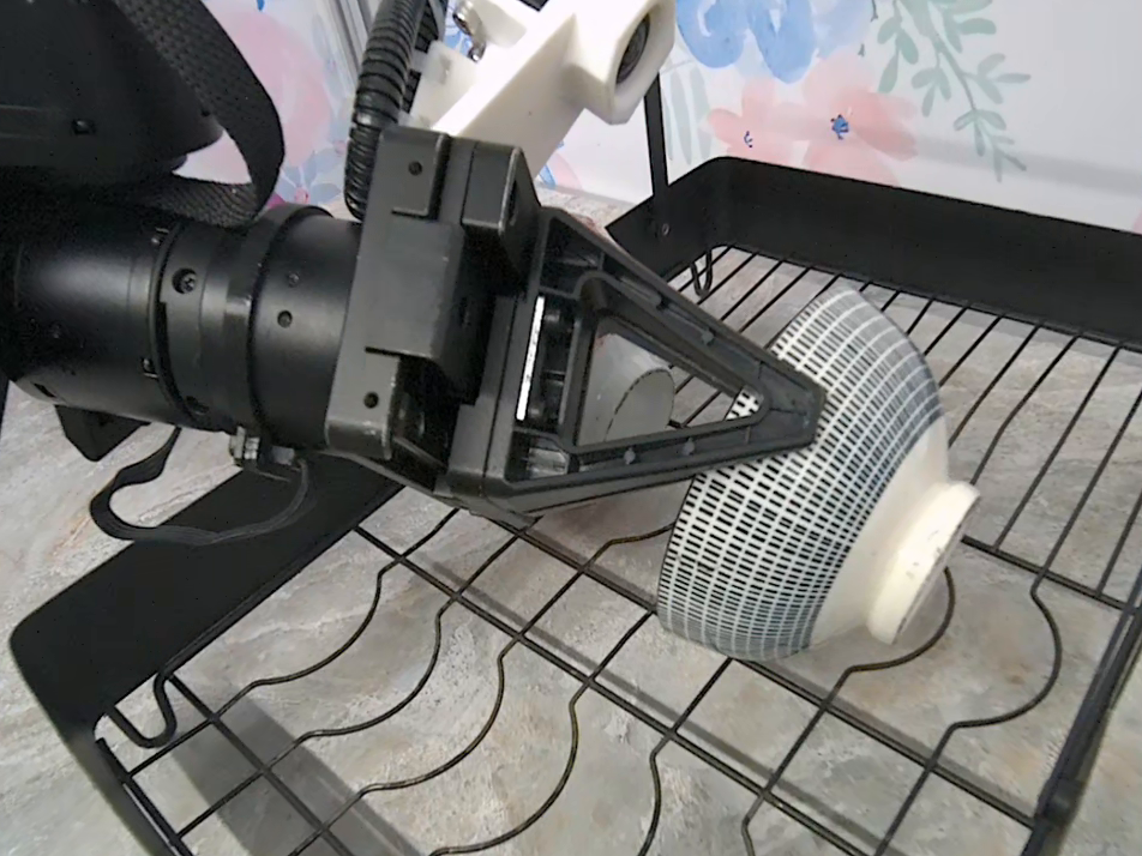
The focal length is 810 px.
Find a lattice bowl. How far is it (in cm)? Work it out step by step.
Position in the image: (818, 518)
Opposite edges: (739, 659), (918, 349)
Apparent size = √((918 − 739)² + (659 − 349)²) = 358 px
Real size ≈ 9.4 cm
Distance from the camera = focal length × real size ÷ apparent size = 810 × 9.4 ÷ 358 = 21.3 cm
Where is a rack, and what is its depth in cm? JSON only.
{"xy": [991, 230], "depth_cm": 38.3}
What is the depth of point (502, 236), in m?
0.169
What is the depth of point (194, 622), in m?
0.318
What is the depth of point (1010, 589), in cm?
31.8
